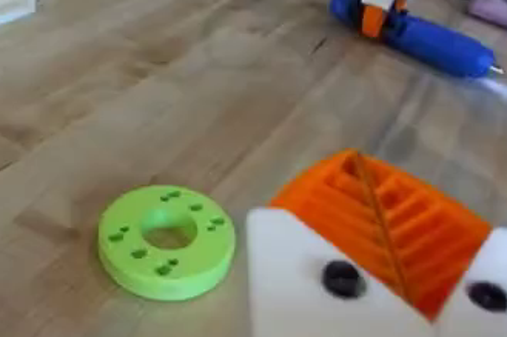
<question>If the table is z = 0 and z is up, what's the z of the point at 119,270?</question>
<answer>1.7cm</answer>
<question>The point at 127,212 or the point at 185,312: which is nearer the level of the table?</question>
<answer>the point at 185,312</answer>
